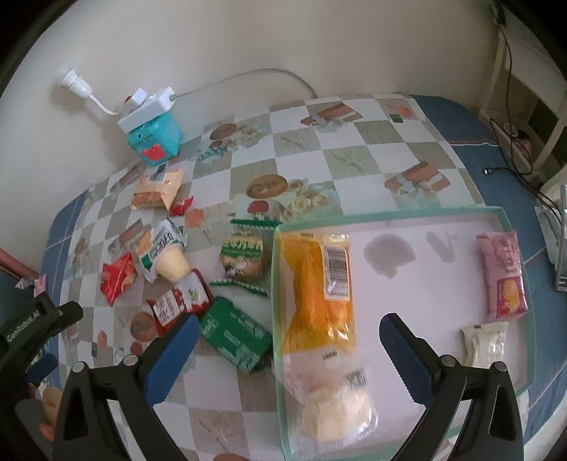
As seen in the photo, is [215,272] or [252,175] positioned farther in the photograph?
[252,175]

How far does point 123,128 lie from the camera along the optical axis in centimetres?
25.7

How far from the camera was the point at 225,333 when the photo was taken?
0.180m

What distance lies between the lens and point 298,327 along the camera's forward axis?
0.160 metres

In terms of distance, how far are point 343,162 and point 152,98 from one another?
1.045 ft

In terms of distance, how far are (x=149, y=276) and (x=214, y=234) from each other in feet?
0.323

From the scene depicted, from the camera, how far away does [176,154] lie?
1.113ft

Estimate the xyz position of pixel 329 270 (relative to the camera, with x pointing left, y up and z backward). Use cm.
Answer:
(-3.2, -1.6, -16.8)

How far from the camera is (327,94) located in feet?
1.111

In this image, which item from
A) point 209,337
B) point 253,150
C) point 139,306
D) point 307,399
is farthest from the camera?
point 253,150

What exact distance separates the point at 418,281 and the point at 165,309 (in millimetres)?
262

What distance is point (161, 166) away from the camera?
0.340 meters

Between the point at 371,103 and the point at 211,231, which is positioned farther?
the point at 371,103

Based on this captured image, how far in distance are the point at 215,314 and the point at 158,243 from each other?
0.399ft

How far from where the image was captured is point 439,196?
0.731ft

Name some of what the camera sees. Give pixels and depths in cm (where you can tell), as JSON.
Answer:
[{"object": "tray", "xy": [449, 283], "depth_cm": 18.1}, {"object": "orange bag", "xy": [315, 294], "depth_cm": 16.1}, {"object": "clear pouch", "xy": [337, 408]}]

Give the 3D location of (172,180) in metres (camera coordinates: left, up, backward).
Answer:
(0.165, 0.100, -0.270)

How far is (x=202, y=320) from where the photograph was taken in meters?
0.188
